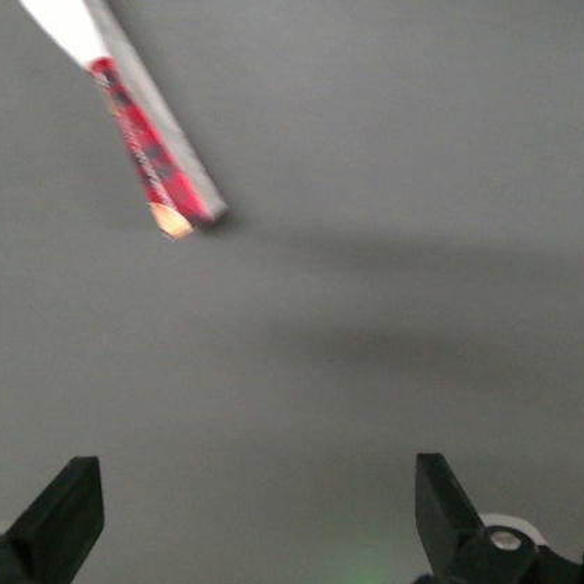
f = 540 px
Straight-line distance, gripper fingertips to the box near (113, 90)? Answer in centimetres. Tell me briefly. Right now, the box near (113, 90) is 33.6 cm from the gripper tips.
